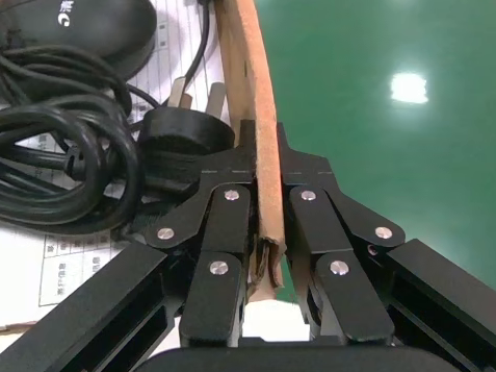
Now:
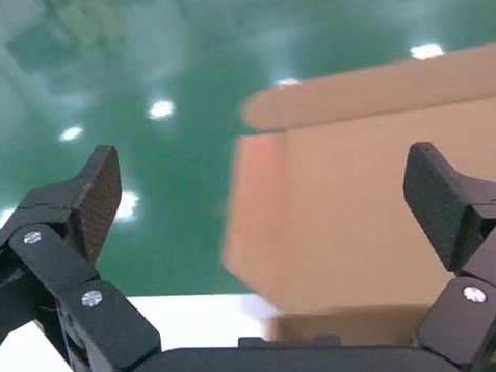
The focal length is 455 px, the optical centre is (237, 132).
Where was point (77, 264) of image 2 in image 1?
on the gripper
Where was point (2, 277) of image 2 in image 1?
on the gripper
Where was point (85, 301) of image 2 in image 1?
on the gripper
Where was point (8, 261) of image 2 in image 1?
on the gripper
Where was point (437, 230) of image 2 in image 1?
on the gripper
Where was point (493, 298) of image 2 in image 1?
on the gripper
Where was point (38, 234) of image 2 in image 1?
on the gripper
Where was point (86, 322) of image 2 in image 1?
on the gripper
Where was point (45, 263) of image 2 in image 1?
on the gripper
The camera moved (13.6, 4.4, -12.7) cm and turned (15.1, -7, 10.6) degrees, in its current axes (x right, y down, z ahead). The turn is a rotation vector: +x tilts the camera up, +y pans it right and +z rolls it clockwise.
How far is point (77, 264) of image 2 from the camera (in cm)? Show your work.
Match in image 1: it moves with the camera, so can't triangulate
Estimated depth ≈ 9.0 cm
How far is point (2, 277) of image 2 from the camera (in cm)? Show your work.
Match in image 1: it moves with the camera, so can't triangulate
Estimated depth ≈ 9.8 cm
